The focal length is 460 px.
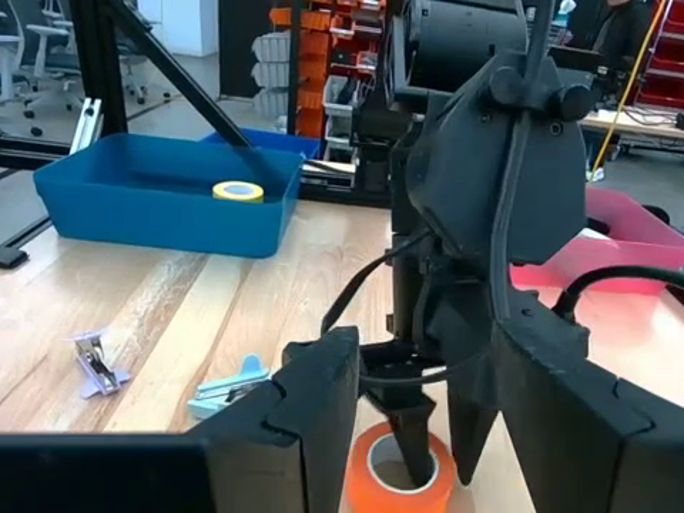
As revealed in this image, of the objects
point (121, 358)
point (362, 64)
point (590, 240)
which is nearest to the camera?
point (121, 358)

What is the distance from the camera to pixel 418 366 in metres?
0.259

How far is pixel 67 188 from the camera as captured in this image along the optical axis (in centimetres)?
48.1

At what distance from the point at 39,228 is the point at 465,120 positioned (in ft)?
1.710

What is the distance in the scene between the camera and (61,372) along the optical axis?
1.139 feet

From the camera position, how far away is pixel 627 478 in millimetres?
53

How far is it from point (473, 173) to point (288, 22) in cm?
257.5

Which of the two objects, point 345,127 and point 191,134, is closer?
point 345,127

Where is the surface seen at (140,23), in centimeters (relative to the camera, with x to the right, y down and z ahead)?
(-24.2, -28.2, 57.6)

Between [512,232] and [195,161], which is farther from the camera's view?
[195,161]

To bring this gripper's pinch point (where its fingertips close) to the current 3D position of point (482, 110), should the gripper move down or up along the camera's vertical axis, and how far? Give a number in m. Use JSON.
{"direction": "up", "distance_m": 0.073}

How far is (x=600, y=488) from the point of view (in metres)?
0.059

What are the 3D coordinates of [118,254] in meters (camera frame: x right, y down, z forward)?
(-0.230, -0.002, 0.496)

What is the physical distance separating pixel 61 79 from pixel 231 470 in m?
4.456

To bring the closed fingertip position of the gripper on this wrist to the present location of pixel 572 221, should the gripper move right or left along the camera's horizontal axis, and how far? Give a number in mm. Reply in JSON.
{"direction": "right", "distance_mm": 70}

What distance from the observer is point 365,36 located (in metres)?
2.163

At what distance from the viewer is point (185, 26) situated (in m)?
4.530

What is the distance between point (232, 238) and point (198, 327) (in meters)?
0.124

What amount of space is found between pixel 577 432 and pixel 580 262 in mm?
490

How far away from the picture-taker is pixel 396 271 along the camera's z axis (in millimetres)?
261

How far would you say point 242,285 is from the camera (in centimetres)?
46.5

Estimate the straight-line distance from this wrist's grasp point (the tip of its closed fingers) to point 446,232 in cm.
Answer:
7.2

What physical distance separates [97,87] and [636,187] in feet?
12.806

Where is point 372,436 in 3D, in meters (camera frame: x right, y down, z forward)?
(0.019, 0.109, 0.278)

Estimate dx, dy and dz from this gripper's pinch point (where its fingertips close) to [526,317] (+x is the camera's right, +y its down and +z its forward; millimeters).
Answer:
(64, 8, 95)

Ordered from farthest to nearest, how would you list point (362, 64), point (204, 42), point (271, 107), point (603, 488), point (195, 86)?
point (204, 42)
point (271, 107)
point (362, 64)
point (195, 86)
point (603, 488)
